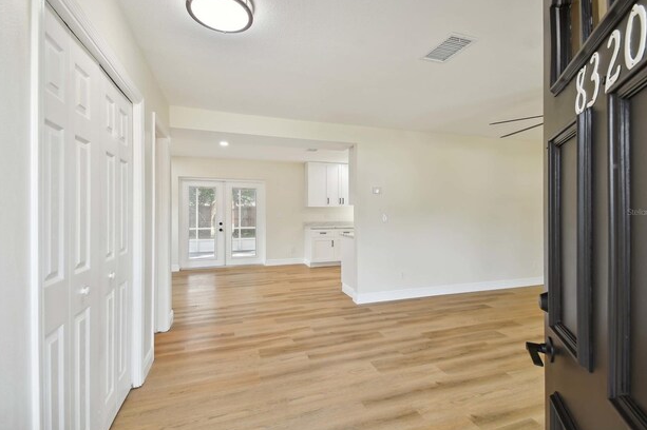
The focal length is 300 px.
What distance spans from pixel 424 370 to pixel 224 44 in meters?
2.93

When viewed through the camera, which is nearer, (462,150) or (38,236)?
(38,236)

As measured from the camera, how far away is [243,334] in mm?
3124

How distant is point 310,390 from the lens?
217 centimetres

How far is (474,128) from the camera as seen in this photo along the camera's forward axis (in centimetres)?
416

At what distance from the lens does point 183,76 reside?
256cm

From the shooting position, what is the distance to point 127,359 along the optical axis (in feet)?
6.81

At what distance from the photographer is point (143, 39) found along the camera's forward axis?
2.02m

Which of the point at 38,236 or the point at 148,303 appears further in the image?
the point at 148,303

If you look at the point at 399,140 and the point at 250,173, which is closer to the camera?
the point at 399,140

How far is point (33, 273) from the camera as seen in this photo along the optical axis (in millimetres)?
955

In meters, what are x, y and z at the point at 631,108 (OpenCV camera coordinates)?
(0.48, -0.17, 0.45)

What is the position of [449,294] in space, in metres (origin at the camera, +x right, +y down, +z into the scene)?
(1.94, 1.22, 4.54)

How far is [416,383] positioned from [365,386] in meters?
0.39

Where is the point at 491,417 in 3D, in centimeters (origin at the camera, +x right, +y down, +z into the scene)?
(107, 130, 189)

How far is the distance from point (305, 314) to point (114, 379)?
2.16 meters

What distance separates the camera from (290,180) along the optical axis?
714 cm

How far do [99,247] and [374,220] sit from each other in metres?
3.25

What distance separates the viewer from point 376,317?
360cm

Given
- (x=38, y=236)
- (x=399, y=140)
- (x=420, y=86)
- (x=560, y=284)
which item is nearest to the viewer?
(x=560, y=284)

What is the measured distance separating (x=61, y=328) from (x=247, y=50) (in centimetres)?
196

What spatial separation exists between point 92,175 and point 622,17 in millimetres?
1951

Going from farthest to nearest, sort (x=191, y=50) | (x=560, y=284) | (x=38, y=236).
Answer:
1. (x=191, y=50)
2. (x=38, y=236)
3. (x=560, y=284)
